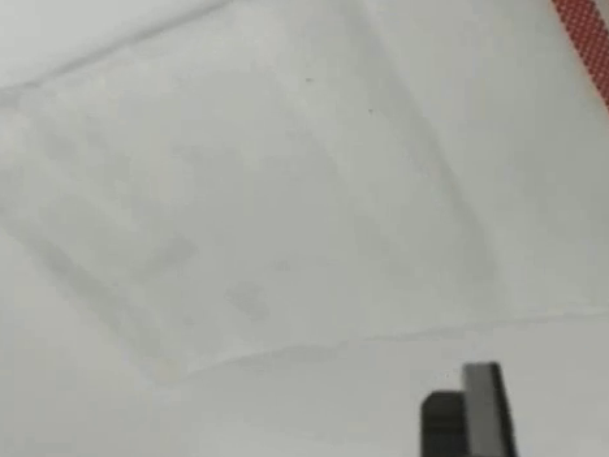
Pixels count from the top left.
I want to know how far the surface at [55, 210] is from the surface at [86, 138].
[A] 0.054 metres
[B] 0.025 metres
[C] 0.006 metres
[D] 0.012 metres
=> [A] 0.054 metres
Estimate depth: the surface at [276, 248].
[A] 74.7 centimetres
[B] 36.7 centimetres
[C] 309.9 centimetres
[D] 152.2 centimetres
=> [B] 36.7 centimetres
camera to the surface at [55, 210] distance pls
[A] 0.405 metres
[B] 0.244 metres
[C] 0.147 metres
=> [A] 0.405 metres
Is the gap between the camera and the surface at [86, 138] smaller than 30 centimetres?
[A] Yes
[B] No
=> [B] No
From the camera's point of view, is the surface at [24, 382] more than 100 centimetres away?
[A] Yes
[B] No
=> [B] No
